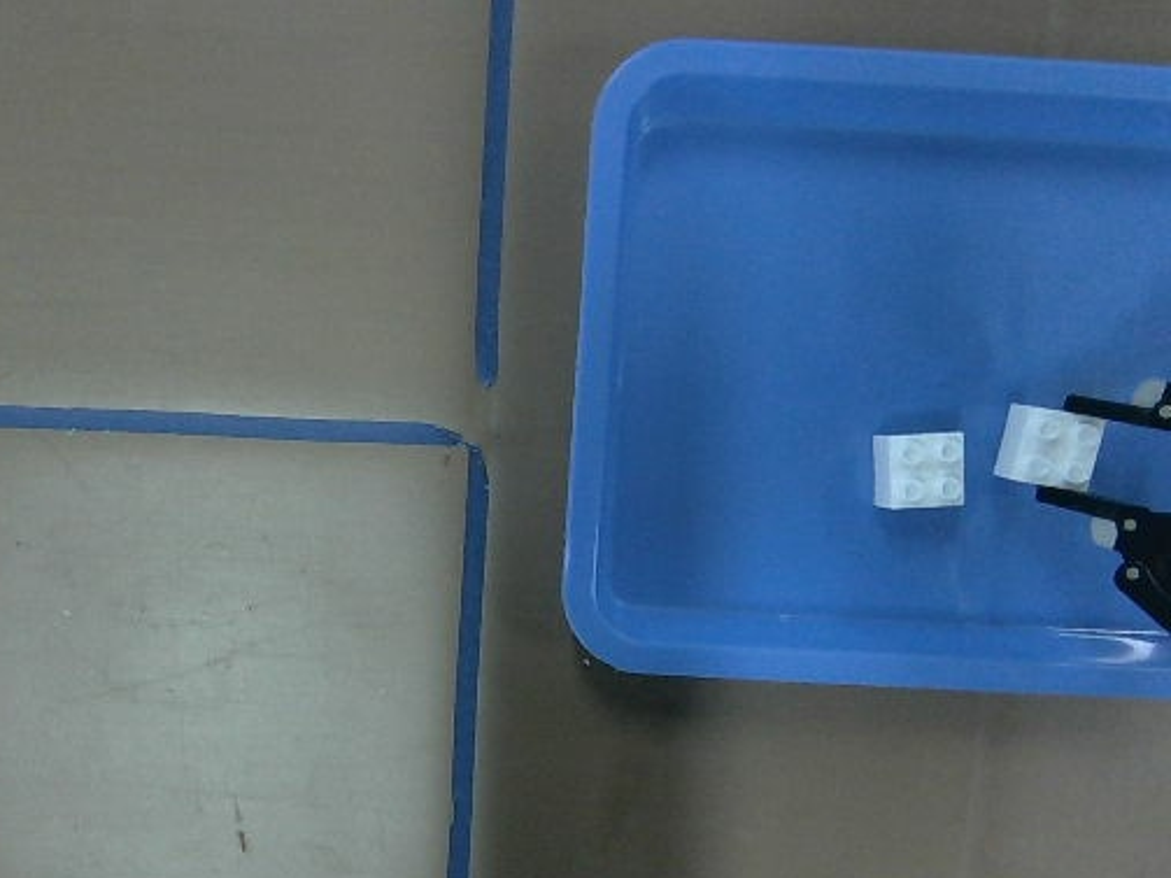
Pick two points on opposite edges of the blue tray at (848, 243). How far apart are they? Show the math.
Actual size ~ 26.2 cm
Edges: (865, 681), (894, 53)
Size in pixels = sqrt((894 - 865)**2 + (681 - 53)**2) = 629 px
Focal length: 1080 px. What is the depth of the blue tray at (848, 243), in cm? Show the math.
Distance = focal length * actual size / size in pixels = 1080 * 26.2 / 629 = 45.0 cm
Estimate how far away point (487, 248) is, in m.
0.48
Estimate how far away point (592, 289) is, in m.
0.45
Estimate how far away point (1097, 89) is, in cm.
43.8
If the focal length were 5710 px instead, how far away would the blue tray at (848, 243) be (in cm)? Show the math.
Distance = focal length * actual size / size in pixels = 5710 * 26.2 / 629 = 237.8 cm
